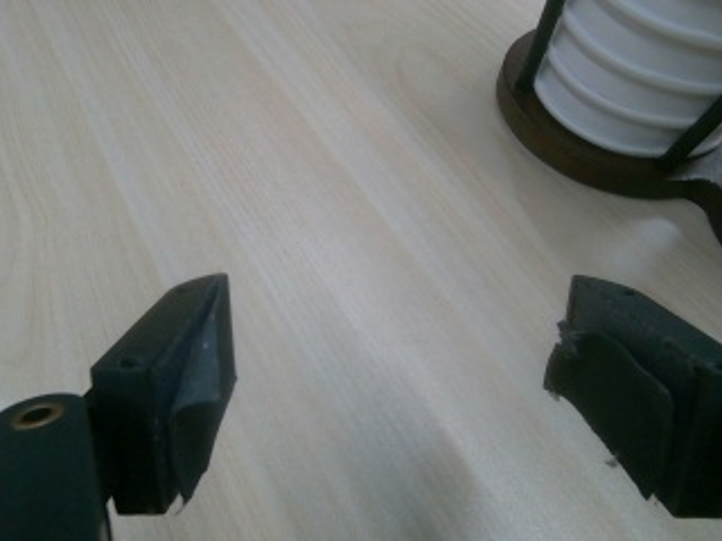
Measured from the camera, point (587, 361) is 8.9 centimeters away.
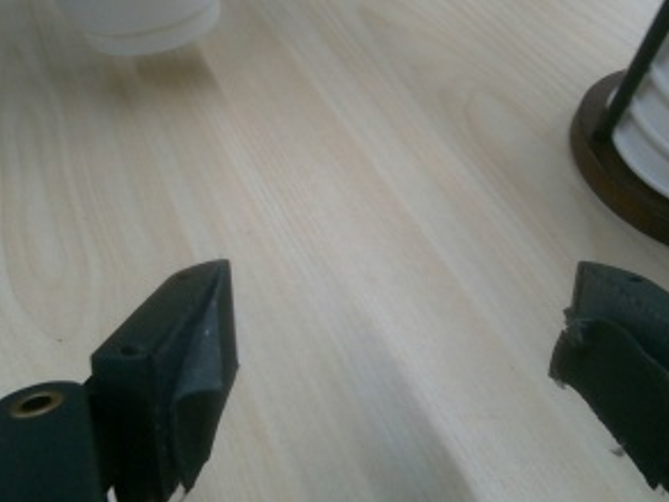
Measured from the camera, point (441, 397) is 15.4 centimeters away.
